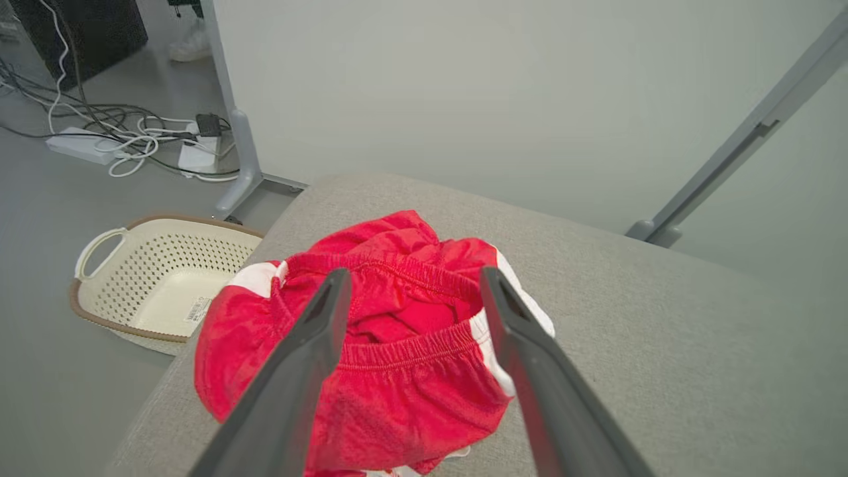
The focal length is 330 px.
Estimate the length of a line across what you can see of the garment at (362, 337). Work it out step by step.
Physical span ≈ 21.1 cm
Edge pixels: (246, 268), (500, 419)
Span in the image = √((500 − 246)² + (419 − 268)²) = 295 px
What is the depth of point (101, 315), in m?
0.52
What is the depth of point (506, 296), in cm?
9.0
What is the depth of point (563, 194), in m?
0.70
